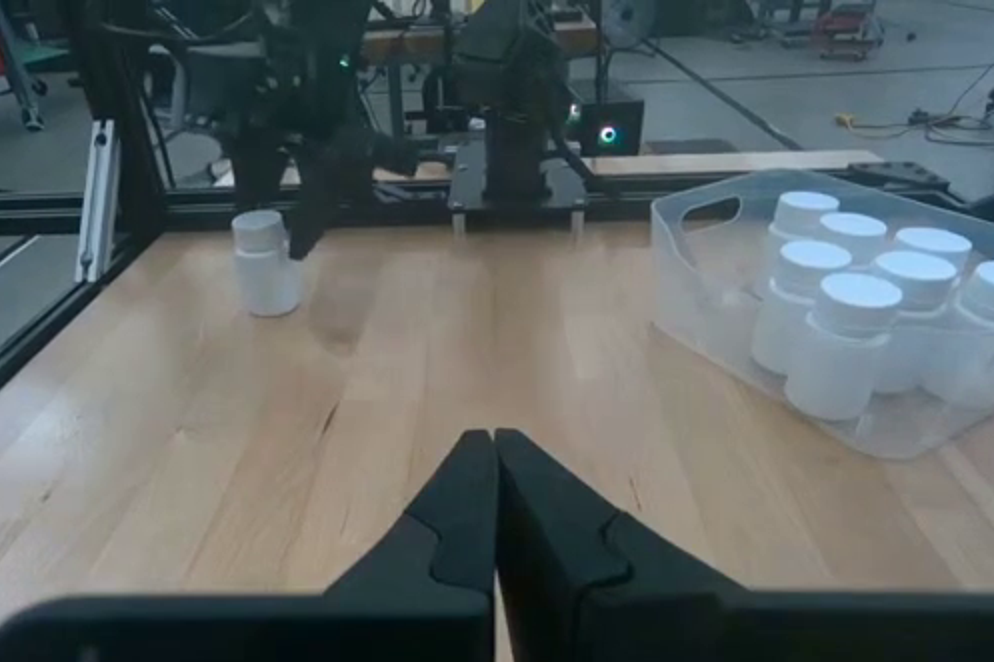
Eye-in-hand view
* **the bottle at (x=833, y=371) long side:** 7.8 centimetres
* **estimated depth of the white cap at (x=923, y=273):** 34.0 centimetres
* **depth of the bottle at (x=833, y=371):** 34.0 centimetres
